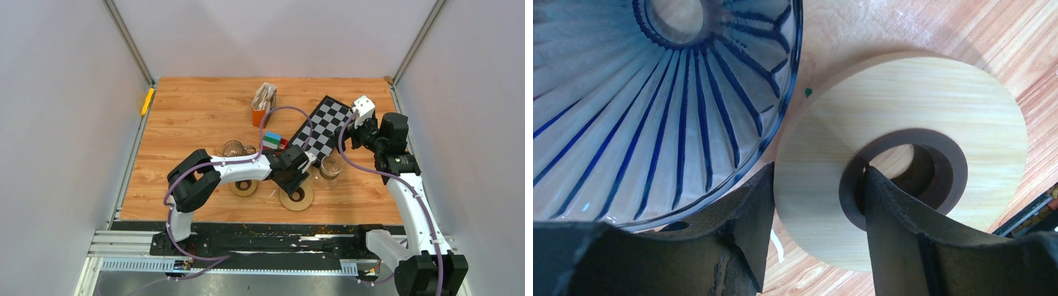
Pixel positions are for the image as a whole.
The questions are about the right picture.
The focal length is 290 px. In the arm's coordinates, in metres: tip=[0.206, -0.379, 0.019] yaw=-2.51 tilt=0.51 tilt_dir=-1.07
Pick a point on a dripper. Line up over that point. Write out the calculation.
Dripper: pixel (634, 108)
Spot straight below the gripper: (819, 171)
Offset right in the picture ≈ -0.087 m
Offset up in the picture ≈ 0.032 m
Picture right, in the arm's axes = (cos(yaw), sin(yaw)) = (cos(-2.51), sin(-2.51)) = (-0.807, -0.590)
Picture up, in the arm's axes = (-sin(yaw), cos(yaw)) = (0.590, -0.807)
Move = offset right × picture right + offset up × picture up = -0.087 × (-0.807, -0.590) + 0.032 × (0.590, -0.807) = (0.089, 0.026) m
New position = tip + move = (0.206, -0.379) + (0.089, 0.026) = (0.295, -0.353) m
Distance to move = √(0.089² + 0.026²) = 0.093 m
Lined up before the move (within 0.02 m)? 0.093 ≥ 0.02, so no
